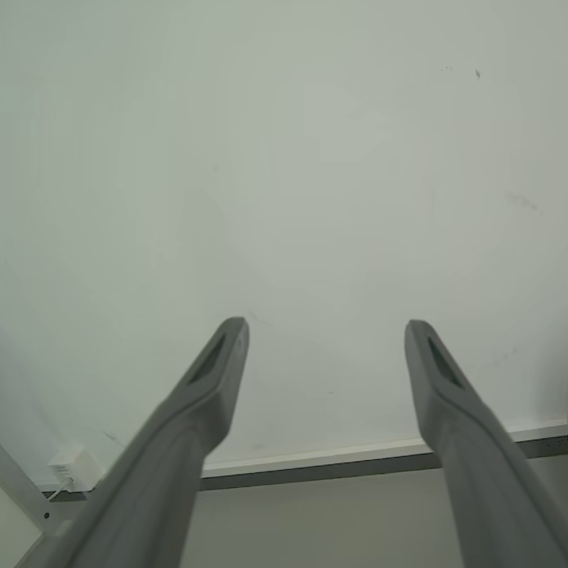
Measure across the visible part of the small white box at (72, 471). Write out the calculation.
Physical size ≈ 9.4 cm
Endpoints: (60, 481), (93, 457)
Size in pixels = √((93 − 60)² + (481 − 457)²) = 41 px
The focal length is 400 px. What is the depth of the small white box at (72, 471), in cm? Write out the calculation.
Depth = focal length × physical size / size in pixels = 400 × 9.4 / 41 = 91.7 cm
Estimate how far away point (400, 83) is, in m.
0.479
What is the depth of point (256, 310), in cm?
66.8
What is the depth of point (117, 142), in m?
0.584
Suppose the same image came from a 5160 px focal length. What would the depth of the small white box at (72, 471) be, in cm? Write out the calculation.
Depth = focal length × physical size / size in pixels = 5160 × 9.4 / 41 = 1183.0 cm
